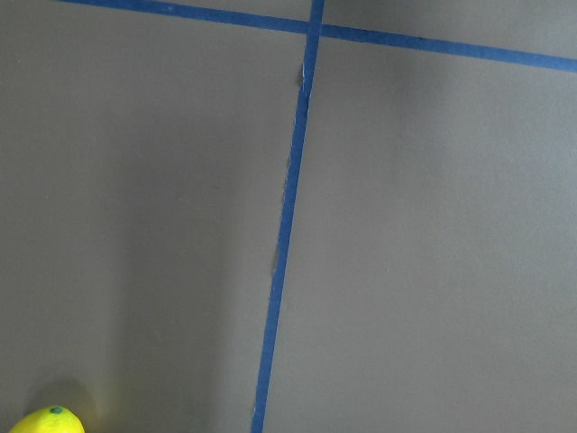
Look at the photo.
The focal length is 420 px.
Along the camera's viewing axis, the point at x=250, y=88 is 342 mm out.
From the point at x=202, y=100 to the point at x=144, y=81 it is 50 mm.
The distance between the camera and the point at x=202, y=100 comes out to 343 mm.
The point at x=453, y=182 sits 344 mm from the camera.
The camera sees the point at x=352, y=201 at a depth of 346 mm.
